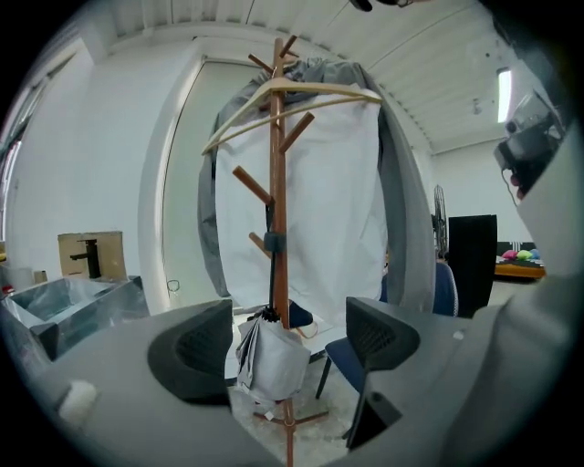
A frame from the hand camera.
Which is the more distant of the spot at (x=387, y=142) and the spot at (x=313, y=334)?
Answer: the spot at (x=313, y=334)
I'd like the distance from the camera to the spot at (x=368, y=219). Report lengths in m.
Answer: around 0.209 m
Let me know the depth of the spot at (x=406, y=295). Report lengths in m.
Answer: around 0.221 m
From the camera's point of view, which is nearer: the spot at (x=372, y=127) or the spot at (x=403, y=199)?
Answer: the spot at (x=372, y=127)
